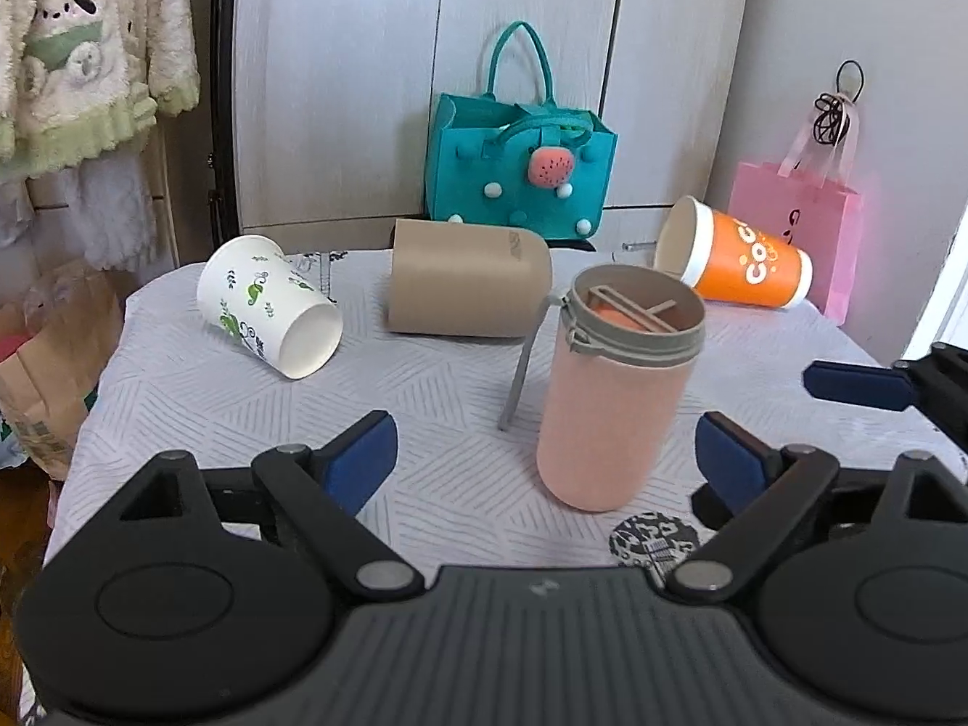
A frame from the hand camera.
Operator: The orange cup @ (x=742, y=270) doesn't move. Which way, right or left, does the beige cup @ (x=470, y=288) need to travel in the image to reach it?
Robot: right
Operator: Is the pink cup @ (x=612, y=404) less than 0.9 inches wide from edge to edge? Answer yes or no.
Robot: No.
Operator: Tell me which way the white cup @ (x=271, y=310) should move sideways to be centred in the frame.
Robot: right
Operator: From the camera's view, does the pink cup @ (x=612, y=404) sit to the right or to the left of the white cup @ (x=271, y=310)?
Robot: right
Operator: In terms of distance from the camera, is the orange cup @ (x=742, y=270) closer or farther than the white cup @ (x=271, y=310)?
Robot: farther
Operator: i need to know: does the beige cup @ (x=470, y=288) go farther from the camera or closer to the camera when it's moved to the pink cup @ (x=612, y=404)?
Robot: closer
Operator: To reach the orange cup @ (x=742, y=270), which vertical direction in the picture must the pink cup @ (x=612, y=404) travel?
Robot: up
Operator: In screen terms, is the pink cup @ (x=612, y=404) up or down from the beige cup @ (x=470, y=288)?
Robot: down
